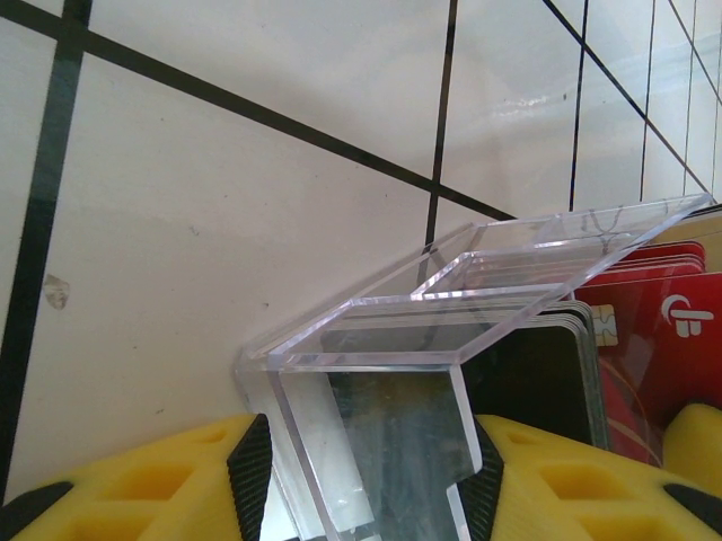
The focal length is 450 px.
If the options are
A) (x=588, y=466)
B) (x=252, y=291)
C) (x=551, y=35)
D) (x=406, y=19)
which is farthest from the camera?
(x=551, y=35)

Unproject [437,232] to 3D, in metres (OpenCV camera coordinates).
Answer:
(0.025, -0.013, 0.142)

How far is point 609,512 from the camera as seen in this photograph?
57 millimetres

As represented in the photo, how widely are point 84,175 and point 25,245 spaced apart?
0.015 m

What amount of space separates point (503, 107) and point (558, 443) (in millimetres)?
132

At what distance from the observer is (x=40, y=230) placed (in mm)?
73

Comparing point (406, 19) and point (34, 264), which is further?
point (406, 19)

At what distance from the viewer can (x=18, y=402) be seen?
2.82 inches

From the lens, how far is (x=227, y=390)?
0.096m

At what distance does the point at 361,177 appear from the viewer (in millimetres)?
121

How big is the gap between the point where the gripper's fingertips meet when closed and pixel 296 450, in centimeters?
1.8

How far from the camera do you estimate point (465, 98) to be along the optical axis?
15.2 centimetres

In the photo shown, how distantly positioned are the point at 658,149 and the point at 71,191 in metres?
0.345

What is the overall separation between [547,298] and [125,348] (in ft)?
0.263

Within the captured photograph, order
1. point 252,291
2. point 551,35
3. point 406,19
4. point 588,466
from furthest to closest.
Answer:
point 551,35, point 406,19, point 252,291, point 588,466

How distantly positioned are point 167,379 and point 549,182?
17.2cm

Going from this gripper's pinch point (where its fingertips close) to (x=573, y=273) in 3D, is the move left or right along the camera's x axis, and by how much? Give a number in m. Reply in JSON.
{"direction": "right", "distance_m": 0.043}

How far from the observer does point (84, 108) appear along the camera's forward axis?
7.7 centimetres

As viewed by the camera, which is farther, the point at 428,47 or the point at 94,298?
the point at 428,47

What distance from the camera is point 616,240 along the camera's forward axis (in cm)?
10.7

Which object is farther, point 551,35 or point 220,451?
point 551,35

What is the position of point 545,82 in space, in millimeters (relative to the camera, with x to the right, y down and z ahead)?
(80, -82, 190)

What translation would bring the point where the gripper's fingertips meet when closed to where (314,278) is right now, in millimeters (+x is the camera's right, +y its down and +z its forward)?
(-12, -33, 17)

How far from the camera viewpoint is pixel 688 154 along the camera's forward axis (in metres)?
0.353

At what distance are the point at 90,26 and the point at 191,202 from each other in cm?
3.4

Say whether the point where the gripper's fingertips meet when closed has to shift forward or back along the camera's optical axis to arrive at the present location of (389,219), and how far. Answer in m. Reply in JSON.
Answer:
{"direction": "forward", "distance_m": 0.034}

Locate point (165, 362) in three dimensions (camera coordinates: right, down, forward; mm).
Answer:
(-38, 18, 87)
